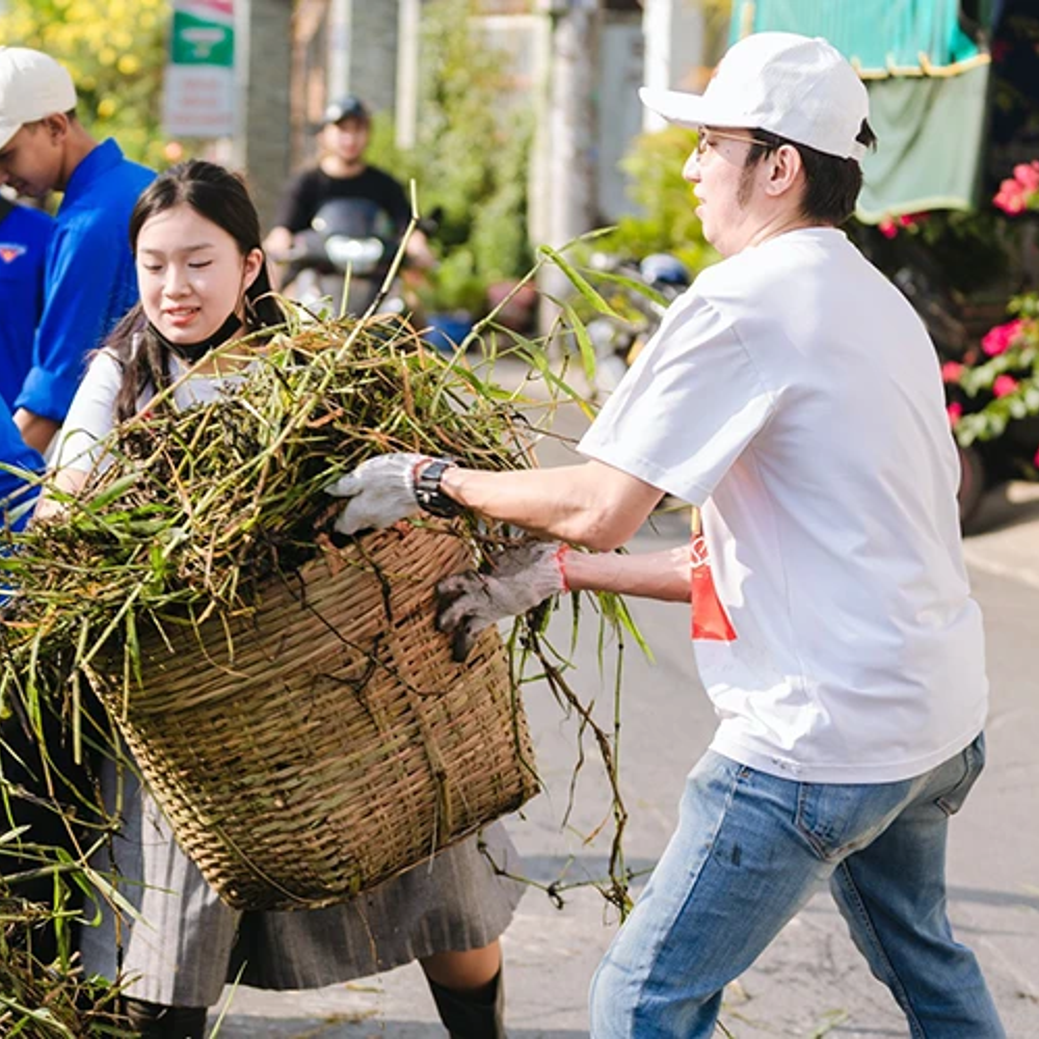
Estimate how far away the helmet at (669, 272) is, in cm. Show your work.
Endpoints: (640, 272), (690, 272)
Actual size: about 24.4 cm
Apparent size = 690 - 640 = 50 px
Focal length: about 2010 px
Depth = focal length * actual size / apparent size = 2010 * 24.4 / 50 = 980.9 cm
